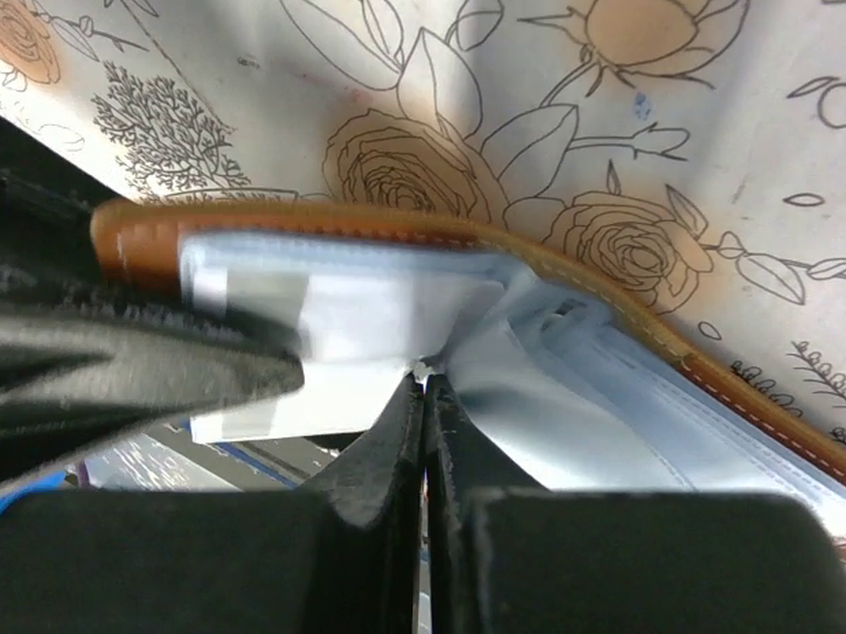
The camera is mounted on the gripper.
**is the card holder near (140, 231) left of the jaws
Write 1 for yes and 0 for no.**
1

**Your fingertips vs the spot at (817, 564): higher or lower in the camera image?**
higher

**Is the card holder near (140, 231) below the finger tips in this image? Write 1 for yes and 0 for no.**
0

